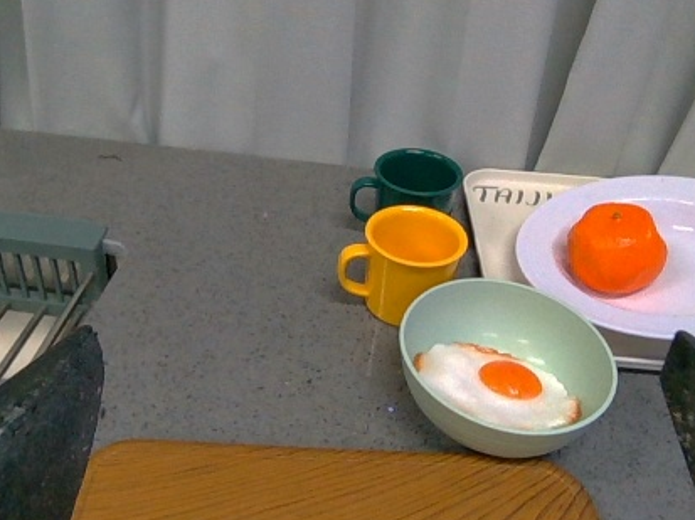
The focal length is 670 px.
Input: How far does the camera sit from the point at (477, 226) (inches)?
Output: 25.0 in.
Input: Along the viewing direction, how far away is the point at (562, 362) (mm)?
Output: 456 mm.
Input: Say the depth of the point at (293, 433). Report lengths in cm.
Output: 42.3 cm.
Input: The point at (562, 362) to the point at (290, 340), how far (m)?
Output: 0.189 m.
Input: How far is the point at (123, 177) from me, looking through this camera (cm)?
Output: 67.5 cm.
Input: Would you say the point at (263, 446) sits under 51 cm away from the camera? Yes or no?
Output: Yes.
